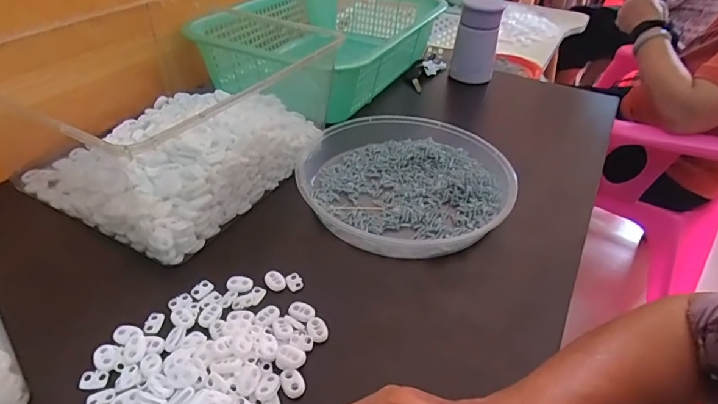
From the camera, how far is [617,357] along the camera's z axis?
11.41 inches

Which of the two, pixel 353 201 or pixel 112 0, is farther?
pixel 112 0

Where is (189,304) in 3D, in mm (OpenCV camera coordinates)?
(-143, 87, 385)

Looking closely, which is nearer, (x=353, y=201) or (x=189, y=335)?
(x=189, y=335)

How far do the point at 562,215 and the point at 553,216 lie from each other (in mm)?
19

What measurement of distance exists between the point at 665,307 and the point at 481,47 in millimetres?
521

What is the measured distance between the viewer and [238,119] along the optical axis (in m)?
0.478

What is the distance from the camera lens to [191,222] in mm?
409

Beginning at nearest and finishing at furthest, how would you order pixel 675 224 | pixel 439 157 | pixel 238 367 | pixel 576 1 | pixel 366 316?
pixel 238 367, pixel 366 316, pixel 439 157, pixel 675 224, pixel 576 1

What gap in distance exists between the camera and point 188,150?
0.447 m

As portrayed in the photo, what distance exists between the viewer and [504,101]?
772mm

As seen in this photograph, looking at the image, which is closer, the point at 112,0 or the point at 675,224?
the point at 112,0

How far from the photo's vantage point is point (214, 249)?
441 millimetres

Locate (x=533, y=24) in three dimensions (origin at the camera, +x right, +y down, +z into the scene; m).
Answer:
(0.512, -0.523, 1.338)

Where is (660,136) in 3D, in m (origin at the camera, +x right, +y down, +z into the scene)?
(0.594, -0.129, 0.897)

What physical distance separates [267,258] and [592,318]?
1.341 meters

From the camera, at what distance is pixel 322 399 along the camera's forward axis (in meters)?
0.330

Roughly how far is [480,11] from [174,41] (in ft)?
1.531

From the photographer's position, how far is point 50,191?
497 mm

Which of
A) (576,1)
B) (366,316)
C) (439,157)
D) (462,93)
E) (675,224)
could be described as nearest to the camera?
(366,316)

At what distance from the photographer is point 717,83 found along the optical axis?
0.845 m

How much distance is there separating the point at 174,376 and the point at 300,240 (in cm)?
17.5

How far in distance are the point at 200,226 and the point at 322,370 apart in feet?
0.584
